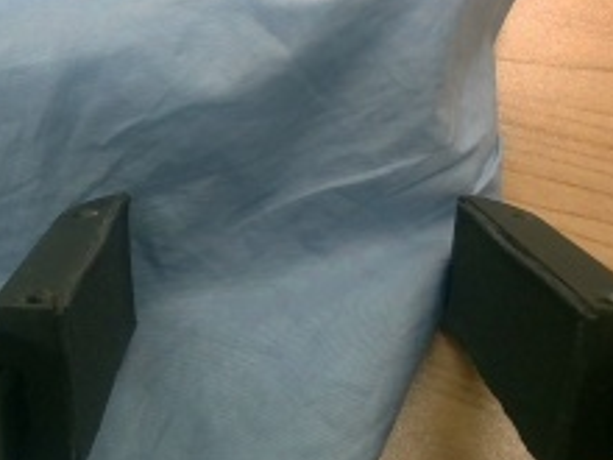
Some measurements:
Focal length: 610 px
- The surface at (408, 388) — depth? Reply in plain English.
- 3.8 inches, roughly.
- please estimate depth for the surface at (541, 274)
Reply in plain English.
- 2.9 inches, roughly.
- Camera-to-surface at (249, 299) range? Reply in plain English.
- Around 3.6 inches.
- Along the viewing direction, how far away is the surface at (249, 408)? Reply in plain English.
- Close to 3.3 inches.
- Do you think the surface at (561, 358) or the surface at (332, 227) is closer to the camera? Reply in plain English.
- I'd say the surface at (561, 358).
